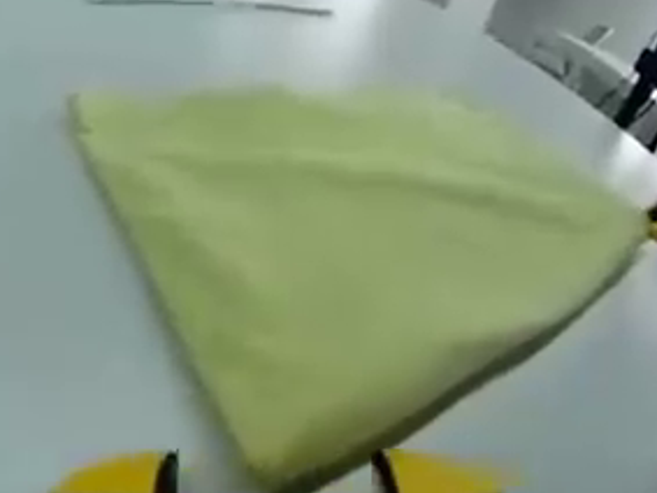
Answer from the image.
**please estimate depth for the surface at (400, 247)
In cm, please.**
23.5 cm

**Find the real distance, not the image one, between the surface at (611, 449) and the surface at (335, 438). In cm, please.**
13.5 cm

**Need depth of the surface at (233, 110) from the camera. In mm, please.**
279 mm

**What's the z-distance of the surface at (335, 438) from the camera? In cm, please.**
14.8 cm

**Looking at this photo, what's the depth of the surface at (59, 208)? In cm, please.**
18.2 cm

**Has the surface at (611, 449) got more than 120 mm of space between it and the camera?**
Yes

